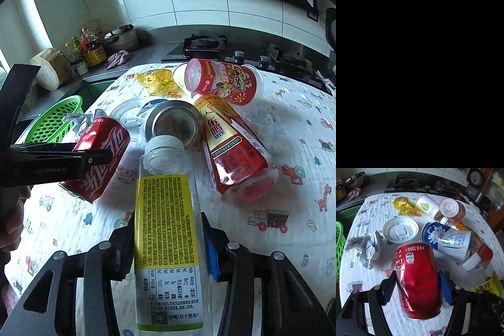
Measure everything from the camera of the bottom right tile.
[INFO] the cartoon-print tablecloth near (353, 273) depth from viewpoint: 5.4 in
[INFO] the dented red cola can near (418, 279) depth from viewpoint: 3.7 in
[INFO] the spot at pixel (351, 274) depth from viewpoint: 5.3 in
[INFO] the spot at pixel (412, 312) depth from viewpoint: 3.2 in
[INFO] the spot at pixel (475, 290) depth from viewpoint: 6.2 in
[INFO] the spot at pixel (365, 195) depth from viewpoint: 13.9 in
